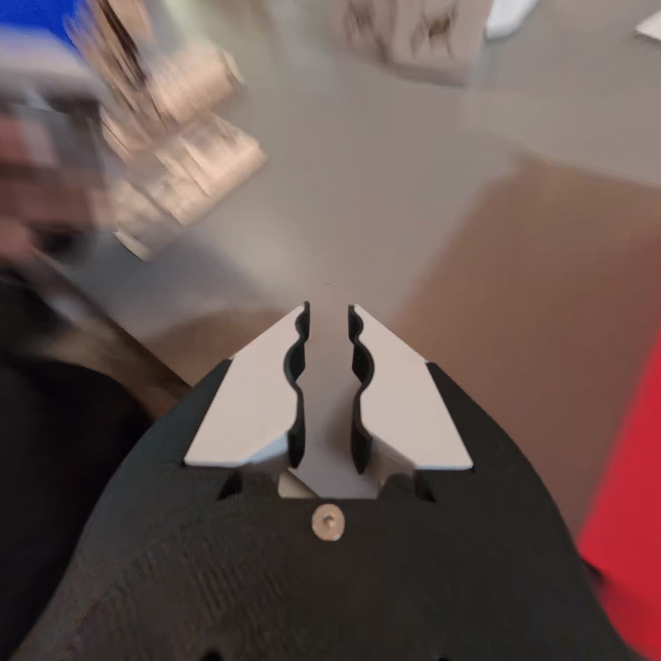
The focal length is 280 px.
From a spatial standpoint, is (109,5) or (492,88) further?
(492,88)

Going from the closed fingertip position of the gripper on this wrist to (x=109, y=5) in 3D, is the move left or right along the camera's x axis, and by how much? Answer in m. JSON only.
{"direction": "left", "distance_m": 0.094}

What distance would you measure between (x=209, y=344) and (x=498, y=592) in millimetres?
209

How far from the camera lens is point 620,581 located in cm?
11.0

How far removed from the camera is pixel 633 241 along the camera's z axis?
19.8 centimetres

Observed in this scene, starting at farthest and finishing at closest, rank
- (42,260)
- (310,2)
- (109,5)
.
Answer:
(310,2), (42,260), (109,5)

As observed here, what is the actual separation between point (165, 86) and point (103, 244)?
0.219 metres

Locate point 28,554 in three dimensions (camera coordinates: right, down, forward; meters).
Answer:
(-0.166, 0.123, 0.152)

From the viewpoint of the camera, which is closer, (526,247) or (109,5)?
(109,5)

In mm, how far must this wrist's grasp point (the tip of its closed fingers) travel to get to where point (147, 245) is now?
209

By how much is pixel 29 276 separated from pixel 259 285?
0.258 meters

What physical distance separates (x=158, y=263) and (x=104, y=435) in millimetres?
148

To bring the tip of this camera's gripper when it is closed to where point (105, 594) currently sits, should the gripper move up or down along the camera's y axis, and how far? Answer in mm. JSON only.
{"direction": "down", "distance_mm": 54}

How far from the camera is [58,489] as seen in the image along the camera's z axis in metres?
0.175

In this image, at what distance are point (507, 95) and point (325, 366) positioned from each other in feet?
1.032

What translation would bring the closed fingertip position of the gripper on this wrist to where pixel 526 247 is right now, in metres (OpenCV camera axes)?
(0.147, -0.048, 0.055)

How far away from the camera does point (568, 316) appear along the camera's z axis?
186 mm

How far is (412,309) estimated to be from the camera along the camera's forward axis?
20.2 centimetres

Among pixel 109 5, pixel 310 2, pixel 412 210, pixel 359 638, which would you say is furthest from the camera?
pixel 310 2

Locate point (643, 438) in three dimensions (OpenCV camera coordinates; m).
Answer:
(0.155, 0.053, 0.138)

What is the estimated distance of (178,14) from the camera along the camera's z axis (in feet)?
1.375

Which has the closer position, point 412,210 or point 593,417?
point 593,417

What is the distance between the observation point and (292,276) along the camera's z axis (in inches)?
8.87

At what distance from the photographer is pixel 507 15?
0.305 meters

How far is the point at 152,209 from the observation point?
0.273m

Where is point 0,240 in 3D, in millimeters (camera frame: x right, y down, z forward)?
(-237, -65, 199)

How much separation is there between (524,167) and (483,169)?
0.033 meters
